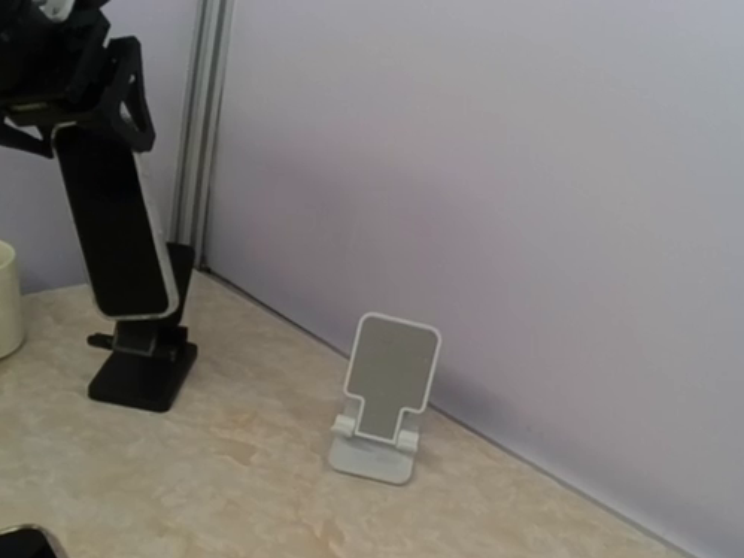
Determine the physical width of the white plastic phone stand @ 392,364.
64 mm

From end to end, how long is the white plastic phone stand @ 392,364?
124 mm

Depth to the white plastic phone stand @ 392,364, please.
584 mm

